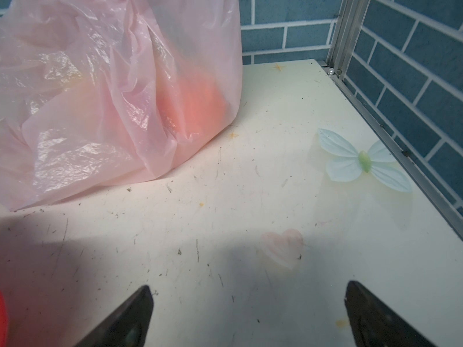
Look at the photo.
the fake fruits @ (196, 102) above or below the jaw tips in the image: Above
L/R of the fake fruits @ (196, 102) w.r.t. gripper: Left
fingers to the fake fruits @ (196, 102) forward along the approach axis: 5.7 in
